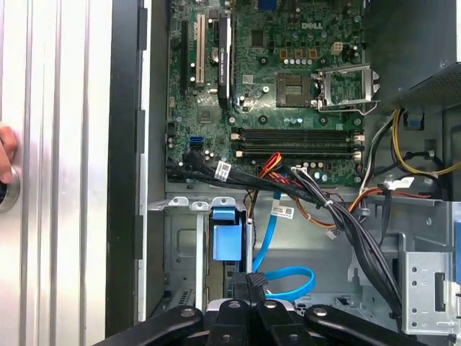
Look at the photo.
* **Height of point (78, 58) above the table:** 0 mm.
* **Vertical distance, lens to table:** 374 mm.
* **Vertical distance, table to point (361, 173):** 21 mm.
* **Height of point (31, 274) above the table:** 0 mm.
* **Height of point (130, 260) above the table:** 175 mm.
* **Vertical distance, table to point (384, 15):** 48 mm.
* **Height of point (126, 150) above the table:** 175 mm.
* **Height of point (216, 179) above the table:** 80 mm.
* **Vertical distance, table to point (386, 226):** 89 mm.
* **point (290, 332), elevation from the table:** 282 mm.
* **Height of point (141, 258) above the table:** 169 mm.
